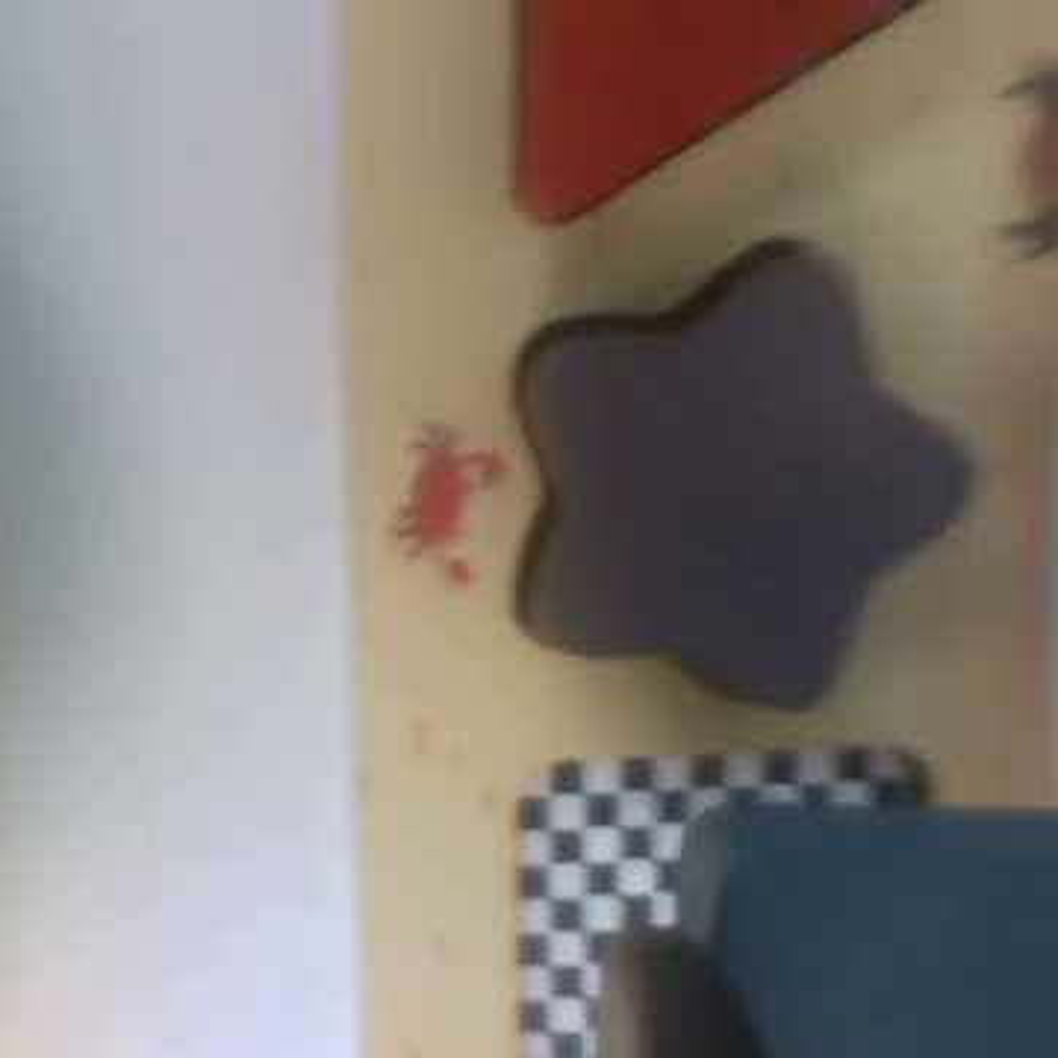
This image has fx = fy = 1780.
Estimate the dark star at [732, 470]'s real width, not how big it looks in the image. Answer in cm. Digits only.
3.3

